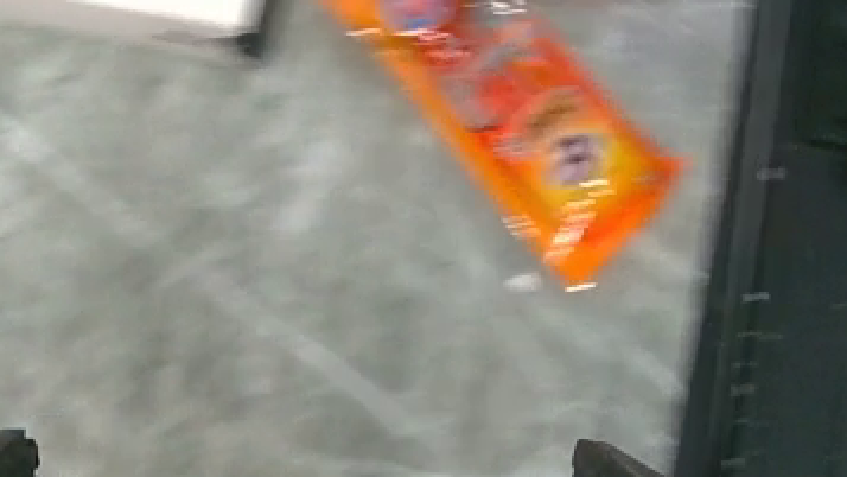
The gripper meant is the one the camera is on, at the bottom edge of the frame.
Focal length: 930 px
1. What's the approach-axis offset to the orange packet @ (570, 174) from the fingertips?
22.6 centimeters ahead.
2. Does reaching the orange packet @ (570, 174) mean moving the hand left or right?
For the orange packet @ (570, 174), it's right.
